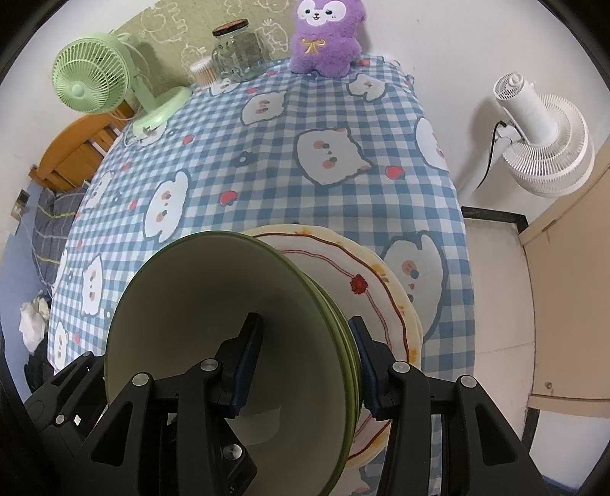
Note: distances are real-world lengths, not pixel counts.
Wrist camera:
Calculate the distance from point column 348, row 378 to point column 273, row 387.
6.2 centimetres

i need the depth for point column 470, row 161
59.8 centimetres

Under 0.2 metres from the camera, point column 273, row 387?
Yes

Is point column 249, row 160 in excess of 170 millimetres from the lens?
Yes

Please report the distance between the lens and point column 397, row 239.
21.0 centimetres

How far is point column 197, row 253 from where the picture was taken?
10.4 centimetres

